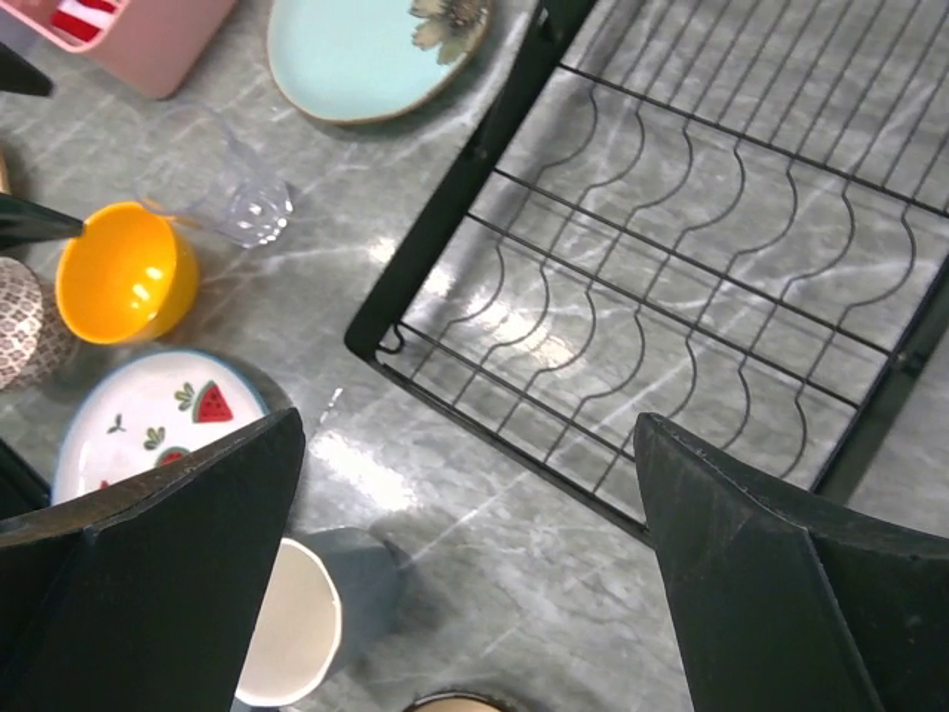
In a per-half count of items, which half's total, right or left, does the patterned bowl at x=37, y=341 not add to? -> right
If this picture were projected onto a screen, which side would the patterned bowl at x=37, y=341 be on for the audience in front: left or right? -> left
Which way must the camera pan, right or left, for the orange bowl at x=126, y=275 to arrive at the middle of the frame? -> left
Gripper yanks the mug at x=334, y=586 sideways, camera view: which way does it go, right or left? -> right
